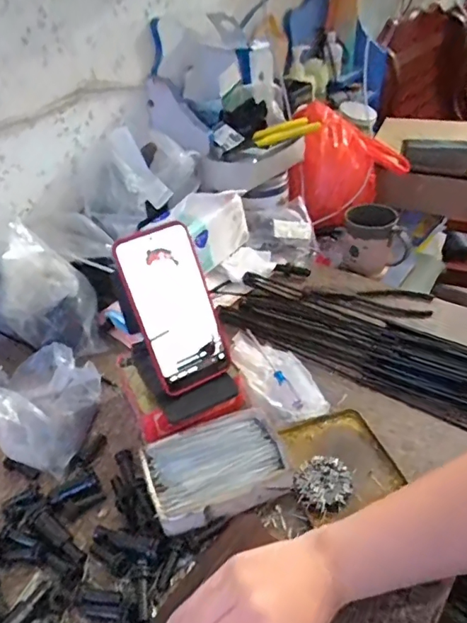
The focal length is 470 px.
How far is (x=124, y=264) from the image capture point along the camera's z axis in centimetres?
44.5

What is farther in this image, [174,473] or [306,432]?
[306,432]

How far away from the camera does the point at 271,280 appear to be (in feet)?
2.390

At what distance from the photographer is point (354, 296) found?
0.683 meters

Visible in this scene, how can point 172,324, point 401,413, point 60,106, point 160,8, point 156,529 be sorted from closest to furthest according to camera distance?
point 156,529
point 172,324
point 401,413
point 60,106
point 160,8

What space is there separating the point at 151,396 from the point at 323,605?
0.255 m

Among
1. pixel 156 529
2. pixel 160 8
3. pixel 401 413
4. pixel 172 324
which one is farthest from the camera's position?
pixel 160 8

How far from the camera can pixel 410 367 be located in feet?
1.805

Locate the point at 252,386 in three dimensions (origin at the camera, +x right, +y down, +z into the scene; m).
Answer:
(0.022, 0.084, 0.526)

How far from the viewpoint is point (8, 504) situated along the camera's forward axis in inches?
17.47

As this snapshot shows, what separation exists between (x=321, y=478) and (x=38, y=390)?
33.4cm

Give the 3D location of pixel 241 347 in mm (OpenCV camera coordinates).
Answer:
(10, 43, 562)

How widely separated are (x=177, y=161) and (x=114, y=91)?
157mm

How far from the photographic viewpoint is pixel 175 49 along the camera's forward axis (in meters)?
0.809

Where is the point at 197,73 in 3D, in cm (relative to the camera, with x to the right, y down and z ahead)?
(-6.2, -40.9, 81.5)

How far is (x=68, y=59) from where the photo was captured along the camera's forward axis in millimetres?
673

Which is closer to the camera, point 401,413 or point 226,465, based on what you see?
point 226,465

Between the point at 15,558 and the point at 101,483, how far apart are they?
95 millimetres

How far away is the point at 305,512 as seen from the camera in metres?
0.432

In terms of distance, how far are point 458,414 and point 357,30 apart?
108.4cm

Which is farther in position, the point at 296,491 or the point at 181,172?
the point at 181,172

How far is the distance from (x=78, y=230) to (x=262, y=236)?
0.292m

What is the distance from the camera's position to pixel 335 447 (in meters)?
0.492
